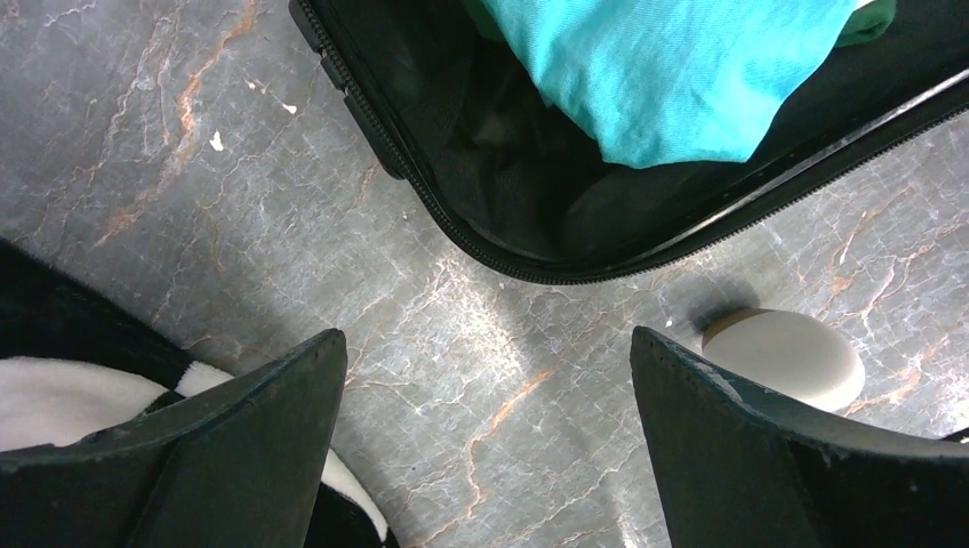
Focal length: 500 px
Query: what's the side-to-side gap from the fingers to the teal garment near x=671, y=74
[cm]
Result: Right 6.2 centimeters
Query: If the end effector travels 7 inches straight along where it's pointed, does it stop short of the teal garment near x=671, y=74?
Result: No
